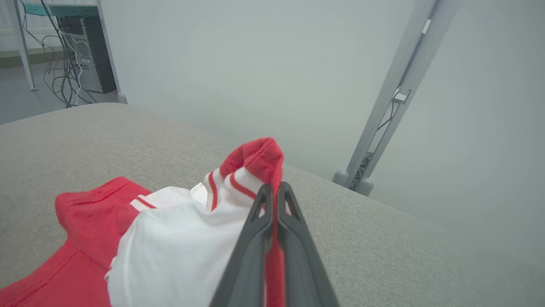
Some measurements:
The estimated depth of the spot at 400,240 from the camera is 28.7 centimetres.
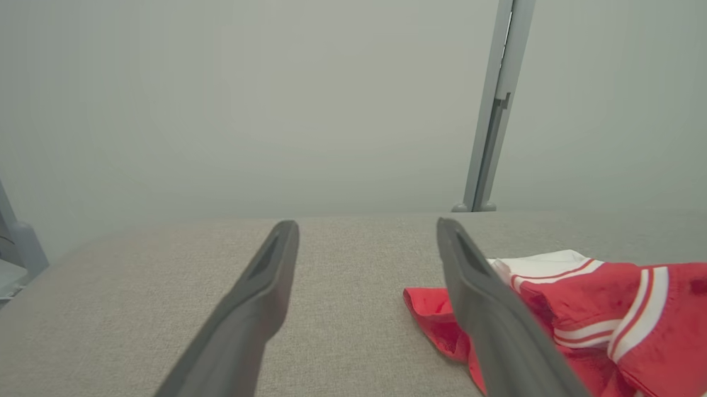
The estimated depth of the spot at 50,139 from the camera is 66.2 centimetres.
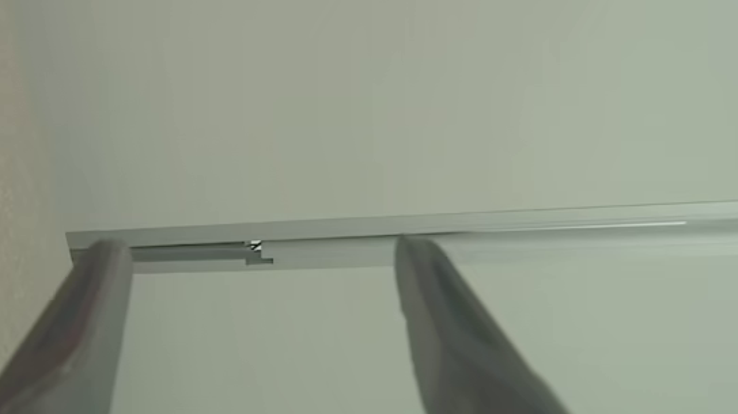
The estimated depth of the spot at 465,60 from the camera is 71.4 centimetres.
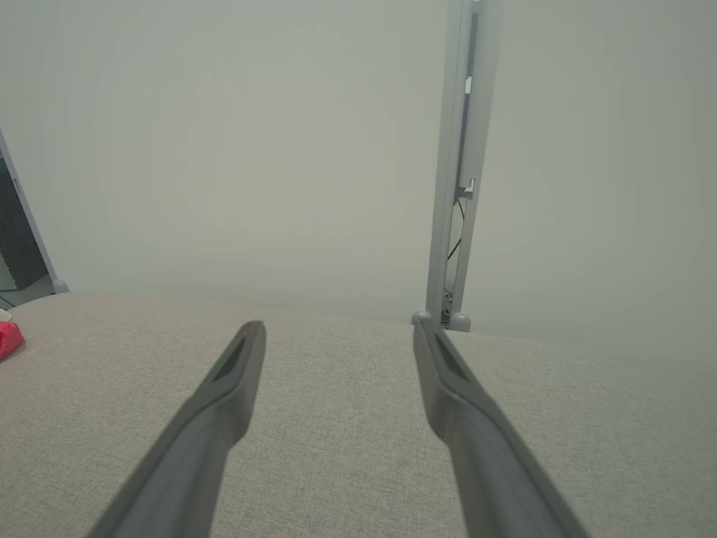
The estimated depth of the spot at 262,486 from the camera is 24.5 centimetres.
